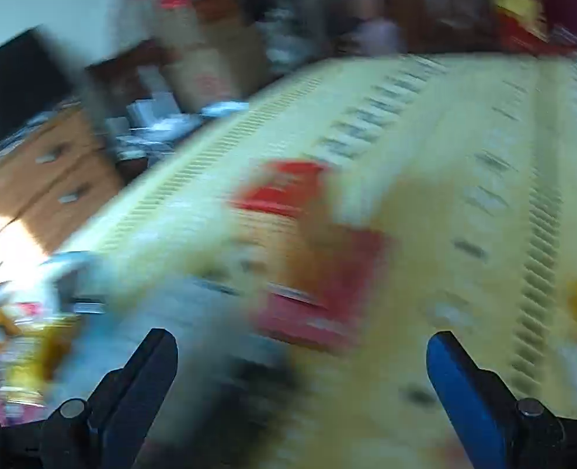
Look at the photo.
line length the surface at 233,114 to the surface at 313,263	85.9cm
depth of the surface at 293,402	31.1cm
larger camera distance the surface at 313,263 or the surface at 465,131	the surface at 465,131
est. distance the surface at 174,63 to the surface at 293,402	181.7cm
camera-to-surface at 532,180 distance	43.1cm
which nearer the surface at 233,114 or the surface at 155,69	the surface at 233,114
